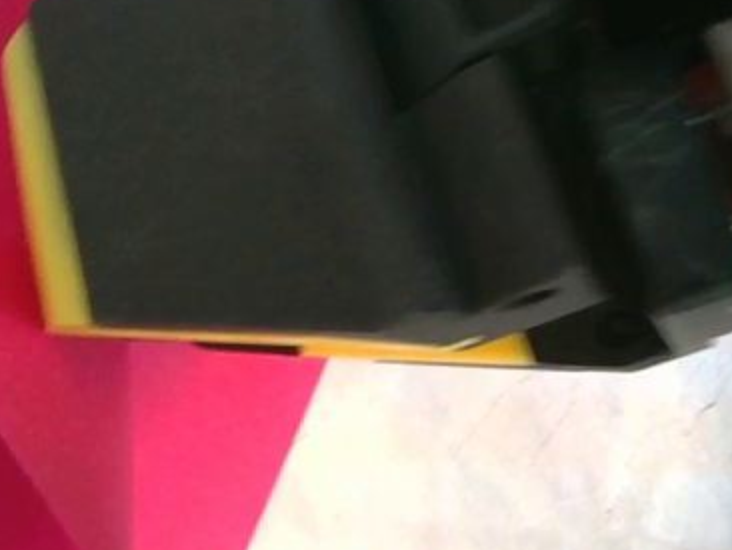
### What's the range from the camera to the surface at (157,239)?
75 millimeters.

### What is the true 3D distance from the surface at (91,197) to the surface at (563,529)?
182 millimeters.

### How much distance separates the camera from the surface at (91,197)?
80 millimeters.

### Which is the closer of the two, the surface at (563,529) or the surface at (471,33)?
The surface at (471,33).

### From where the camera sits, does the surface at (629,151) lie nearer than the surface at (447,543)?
Yep.

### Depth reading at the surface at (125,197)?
77 millimeters.

